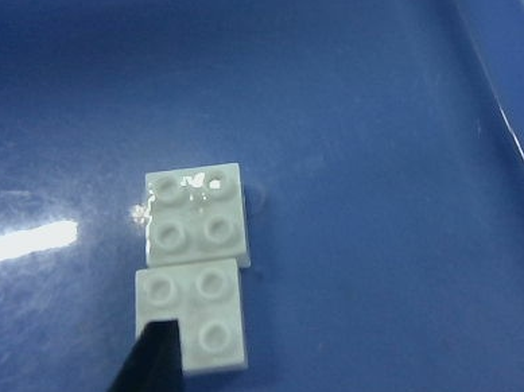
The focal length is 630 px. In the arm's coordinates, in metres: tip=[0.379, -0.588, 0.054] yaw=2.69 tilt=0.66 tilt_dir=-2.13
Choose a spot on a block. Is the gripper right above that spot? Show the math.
Block: pixel (198, 295)
Spot straight below the gripper: (347, 367)
Gap right in the picture ≈ -0.048 m
Gap up in the picture ≈ 0.018 m
Picture right, in the arm's axes = (cos(yaw), sin(yaw)) = (cos(2.69), sin(2.69)) = (-0.900, 0.436)
Picture up, in the arm's axes = (-sin(yaw), cos(yaw)) = (-0.436, -0.900)
Move = gap right · picture right + gap up · picture up = -0.048 · (-0.900, 0.436) + 0.018 · (-0.436, -0.900) = (0.035, -0.037) m
Goal = tip + move = (0.379, -0.588) + (0.035, -0.037) = (0.414, -0.625) m
Length of the move = √(0.035² + (-0.037)²) = 0.051 m
Lined up (within 0.02 m)? 0.051 ≥ 0.02, so no
